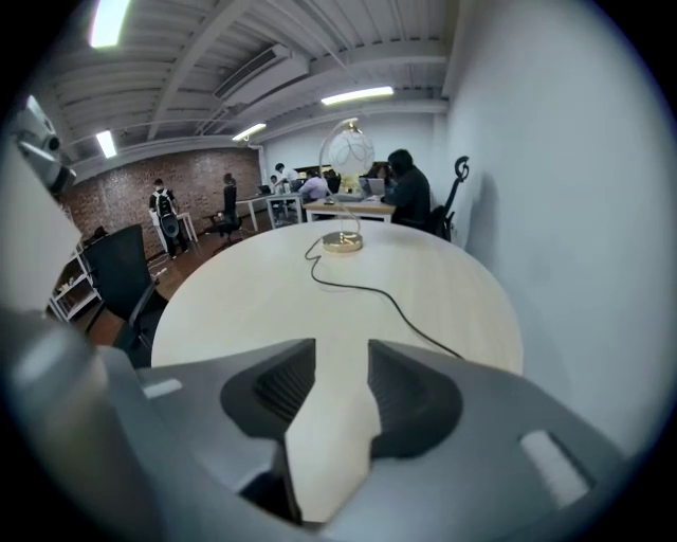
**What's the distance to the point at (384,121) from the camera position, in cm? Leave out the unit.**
270.2

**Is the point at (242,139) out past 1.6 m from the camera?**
Yes

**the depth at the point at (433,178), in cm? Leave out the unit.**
286.6

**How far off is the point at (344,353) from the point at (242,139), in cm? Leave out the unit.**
588.2

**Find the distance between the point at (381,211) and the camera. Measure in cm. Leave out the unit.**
110.0

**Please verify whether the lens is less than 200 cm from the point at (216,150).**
No

